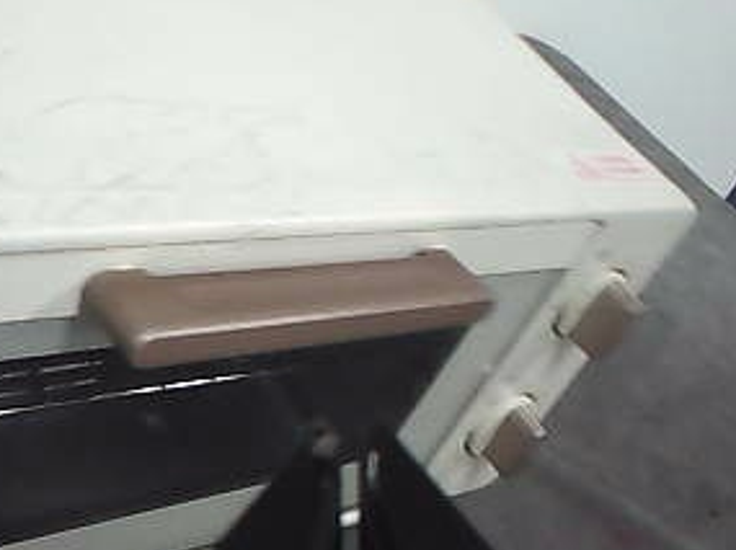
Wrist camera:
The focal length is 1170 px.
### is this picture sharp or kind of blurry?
it's kind of blurry, with soft edges and not much fine detail.

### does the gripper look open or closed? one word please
closed

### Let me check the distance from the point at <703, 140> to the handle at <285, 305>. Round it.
The estimated distance from the handle at <285, 305> to the point at <703, 140> is 145 cm.

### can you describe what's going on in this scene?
a pale, boxy appliance that looks like a toaster oven sits on a grey surface, with a brown handle across its dark front and two brown knobs on the right. the dark tips of a gripper reach in from the bottom of the view.

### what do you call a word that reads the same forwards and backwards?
a palindrome

